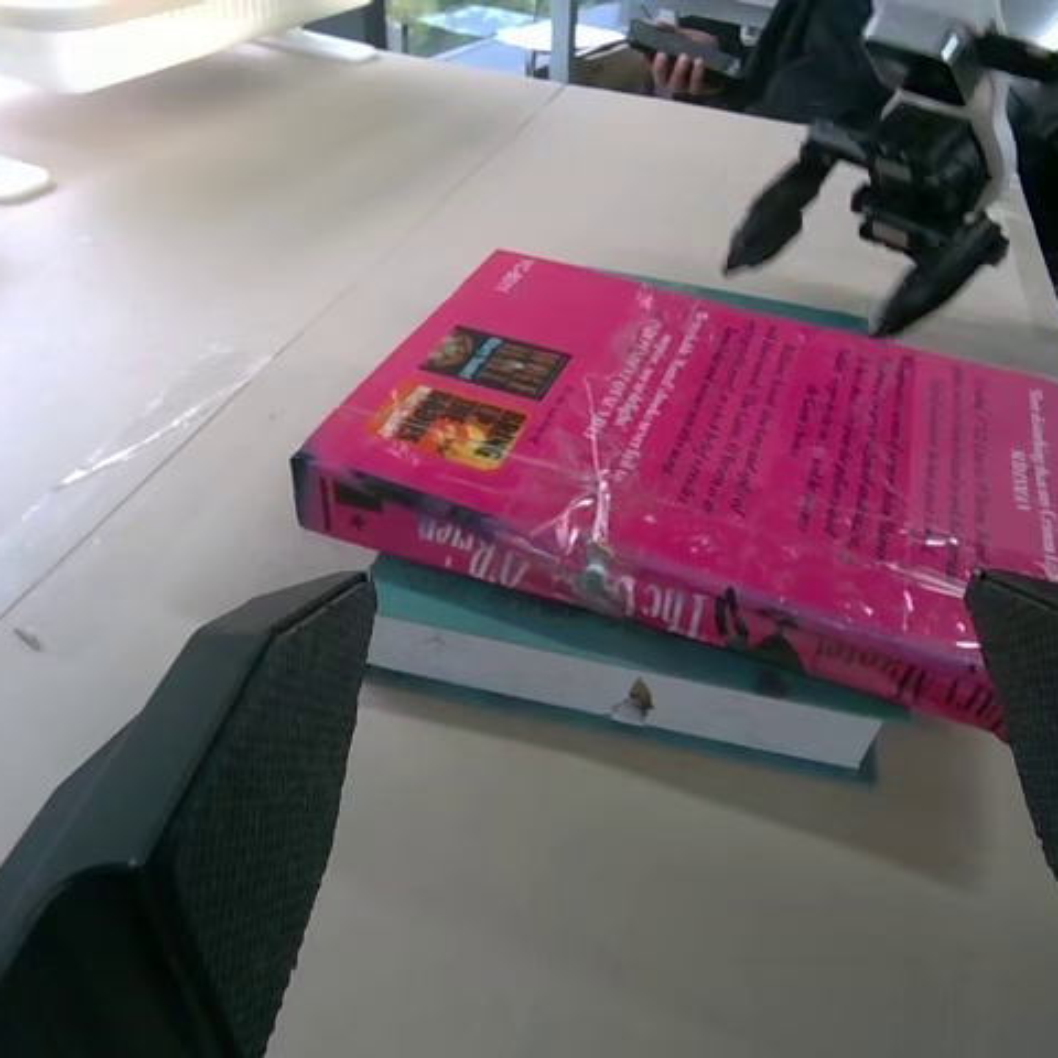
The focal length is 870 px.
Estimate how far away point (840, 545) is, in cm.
24.2
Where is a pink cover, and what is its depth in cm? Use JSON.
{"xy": [697, 468], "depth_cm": 26.1}
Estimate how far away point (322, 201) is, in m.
0.493
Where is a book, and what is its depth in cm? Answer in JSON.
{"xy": [450, 629], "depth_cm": 24.5}
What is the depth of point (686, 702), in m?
0.243
